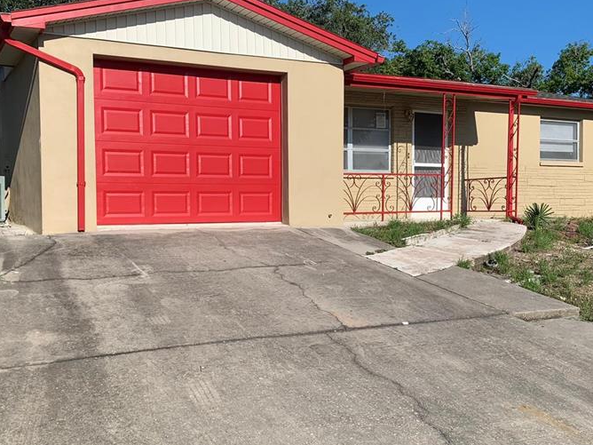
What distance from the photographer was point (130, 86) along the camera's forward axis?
9.25m

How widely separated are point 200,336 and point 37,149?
16.5 feet

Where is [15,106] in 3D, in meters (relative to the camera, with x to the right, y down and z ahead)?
(-4.85, -2.01, 10.43)

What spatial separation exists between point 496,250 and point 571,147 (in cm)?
741

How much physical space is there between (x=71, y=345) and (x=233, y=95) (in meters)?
6.11

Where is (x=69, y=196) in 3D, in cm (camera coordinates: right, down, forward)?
(-326, -37, 869)

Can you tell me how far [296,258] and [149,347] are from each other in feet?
11.5

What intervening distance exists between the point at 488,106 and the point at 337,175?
16.3ft

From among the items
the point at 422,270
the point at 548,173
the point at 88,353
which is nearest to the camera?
the point at 88,353

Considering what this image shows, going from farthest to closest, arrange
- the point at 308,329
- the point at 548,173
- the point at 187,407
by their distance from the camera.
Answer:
1. the point at 548,173
2. the point at 308,329
3. the point at 187,407

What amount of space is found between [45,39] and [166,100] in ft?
6.26

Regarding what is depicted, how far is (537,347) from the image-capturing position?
555 cm

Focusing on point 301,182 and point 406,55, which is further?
point 406,55

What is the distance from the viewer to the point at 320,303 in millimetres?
6345

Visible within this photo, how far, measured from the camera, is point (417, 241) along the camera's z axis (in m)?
9.79

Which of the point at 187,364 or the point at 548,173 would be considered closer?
the point at 187,364

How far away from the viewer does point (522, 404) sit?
433 centimetres

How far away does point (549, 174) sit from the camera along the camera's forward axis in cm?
1451

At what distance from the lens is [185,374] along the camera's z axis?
14.5 ft

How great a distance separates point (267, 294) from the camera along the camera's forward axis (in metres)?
6.48

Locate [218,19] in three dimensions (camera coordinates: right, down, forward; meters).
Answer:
(-1.25, -3.26, 9.78)

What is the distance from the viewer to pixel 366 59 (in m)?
10.6

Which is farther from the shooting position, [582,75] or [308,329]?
[582,75]
